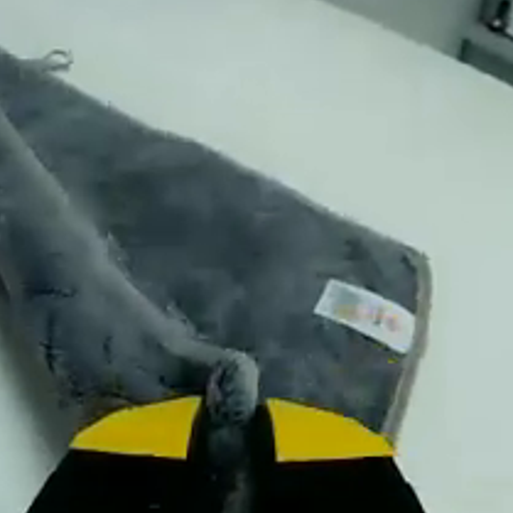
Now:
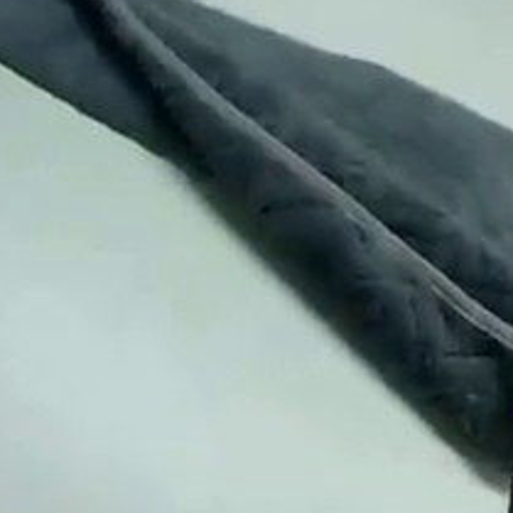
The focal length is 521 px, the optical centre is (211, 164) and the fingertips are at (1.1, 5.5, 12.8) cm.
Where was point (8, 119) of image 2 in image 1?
out of view
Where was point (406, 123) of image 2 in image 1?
[202, 209]
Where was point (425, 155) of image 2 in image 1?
[203, 245]
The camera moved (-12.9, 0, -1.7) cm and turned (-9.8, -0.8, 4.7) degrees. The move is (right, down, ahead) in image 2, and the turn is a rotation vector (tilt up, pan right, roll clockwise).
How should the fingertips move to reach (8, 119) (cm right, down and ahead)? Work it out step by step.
In image 1: out of view, so can't triangulate
Estimated depth ≈ 27.5 cm
Right of the camera ≈ -11.4 cm
Down from the camera ≈ -2.5 cm
Offset = (right, down, depth) − fingertips = (-11.4, -2.5, 27.5) − (1.1, 5.5, 12.8) = (-12.5, -8.0, 14.7) cm
If I closed now, would that point be between the fingertips? no
